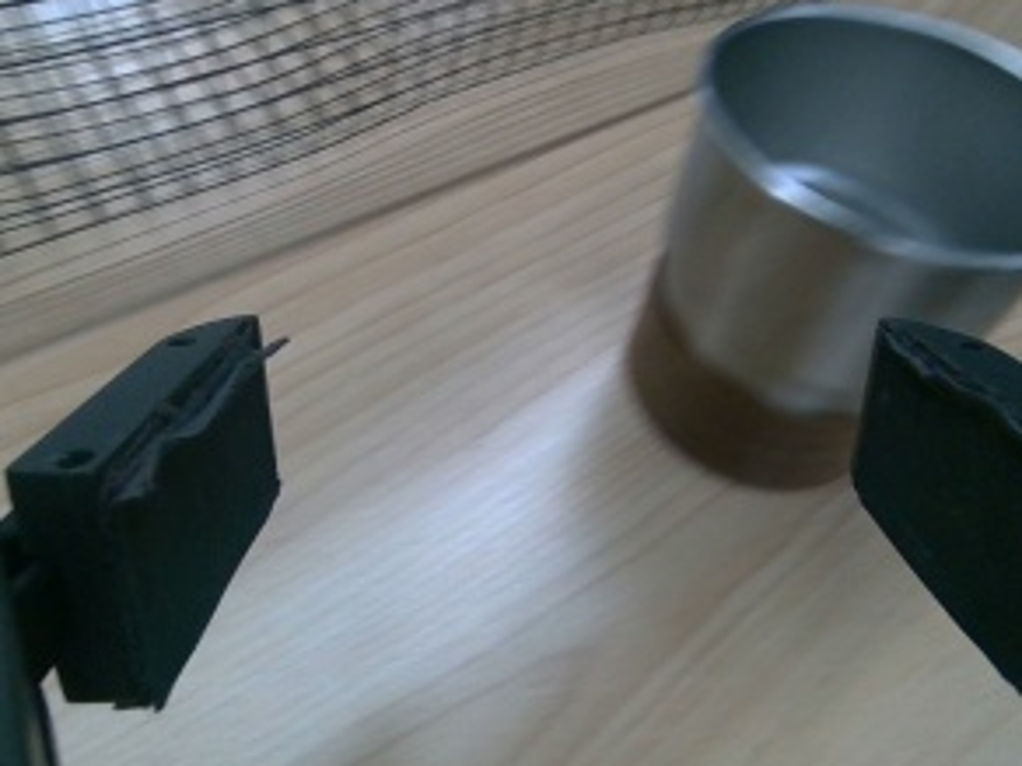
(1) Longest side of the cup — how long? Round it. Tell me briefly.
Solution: Looks like 4 inches.
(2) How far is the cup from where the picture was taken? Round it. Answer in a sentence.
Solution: That's 5 inches.
